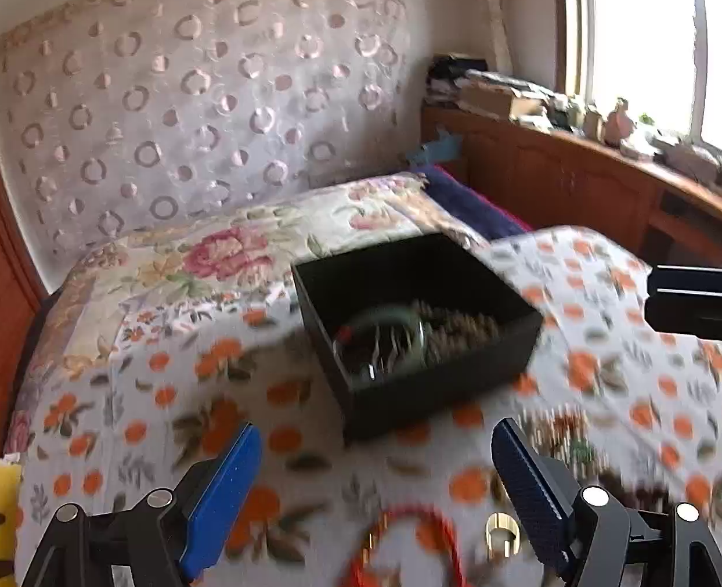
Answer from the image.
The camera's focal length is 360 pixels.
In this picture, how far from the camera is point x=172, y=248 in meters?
1.044 m
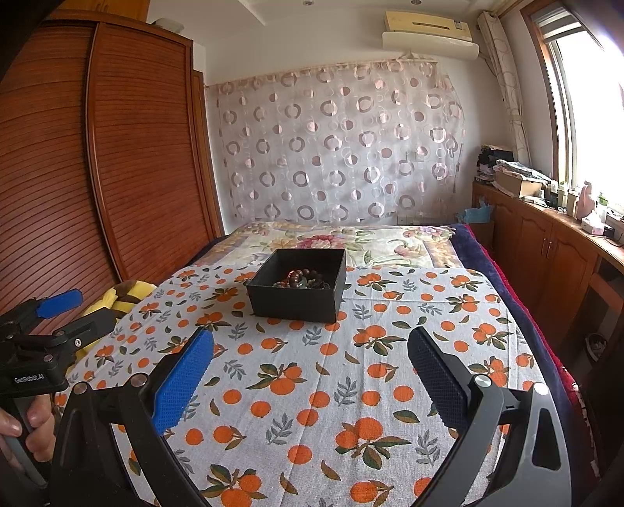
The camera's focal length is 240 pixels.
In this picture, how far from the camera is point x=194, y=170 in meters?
1.212 m
